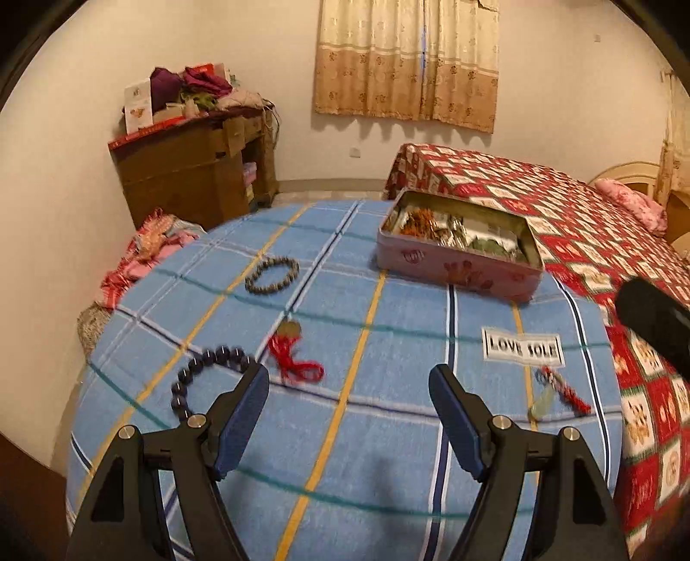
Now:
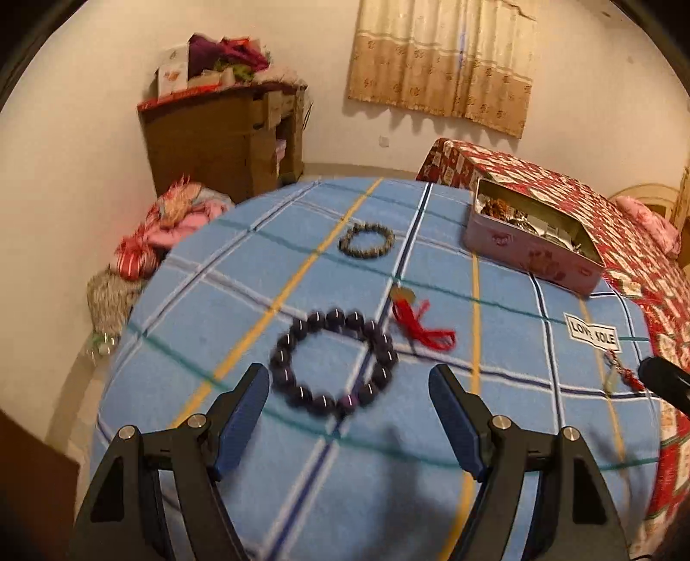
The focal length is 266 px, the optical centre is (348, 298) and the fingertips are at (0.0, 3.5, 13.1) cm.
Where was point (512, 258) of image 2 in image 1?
[429, 272]
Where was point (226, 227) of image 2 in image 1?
[161, 275]
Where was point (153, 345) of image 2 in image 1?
[102, 379]
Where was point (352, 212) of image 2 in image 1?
[268, 246]
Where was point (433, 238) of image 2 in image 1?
[341, 263]
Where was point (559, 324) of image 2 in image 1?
[472, 342]
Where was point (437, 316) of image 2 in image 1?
[315, 347]
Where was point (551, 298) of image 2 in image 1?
[470, 312]
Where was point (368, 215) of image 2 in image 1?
[281, 249]
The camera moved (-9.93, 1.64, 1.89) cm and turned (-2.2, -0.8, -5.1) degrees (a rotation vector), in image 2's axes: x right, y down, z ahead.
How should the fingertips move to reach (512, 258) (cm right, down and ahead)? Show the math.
Match in image 1: (429, 272)
Lens distortion: too large to triangulate
Estimated depth ≈ 27.1 cm
Right of the camera ≈ 19.6 cm
Down from the camera ≈ -4.7 cm
Offset = (right, down, depth) - fingertips = (19.6, -4.7, 27.1) - (0.0, 3.5, 13.1) = (19.6, -8.2, 14.0) cm
Would closing now pinch that exact spot? no
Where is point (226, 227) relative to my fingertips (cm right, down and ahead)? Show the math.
Match in image 1: (161, 275)
Lens distortion: too large to triangulate
Estimated depth ≈ 26.7 cm
Right of the camera ≈ -13.5 cm
Down from the camera ≈ -7.8 cm
Offset = (right, down, depth) - fingertips = (-13.5, -7.8, 26.7) - (0.0, 3.5, 13.1) = (-13.5, -11.3, 13.6) cm
Would closing now pinch that exact spot? no
